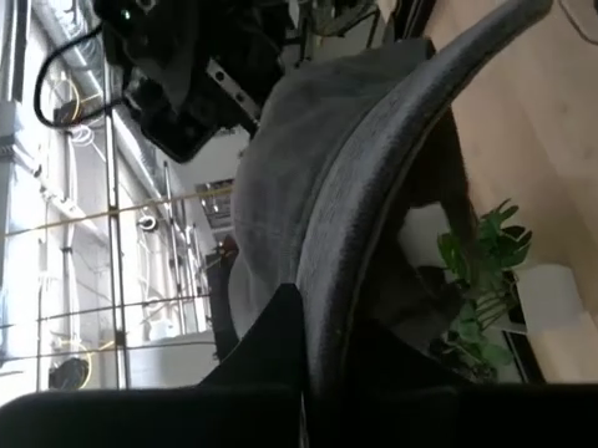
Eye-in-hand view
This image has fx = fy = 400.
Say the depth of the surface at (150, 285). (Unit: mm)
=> 3970mm.
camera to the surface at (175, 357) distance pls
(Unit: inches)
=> 136.5in.
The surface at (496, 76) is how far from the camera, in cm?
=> 50.4cm.
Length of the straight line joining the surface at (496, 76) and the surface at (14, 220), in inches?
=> 116.3in.
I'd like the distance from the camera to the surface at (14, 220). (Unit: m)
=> 2.530m.
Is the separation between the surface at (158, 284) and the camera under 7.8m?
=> Yes.
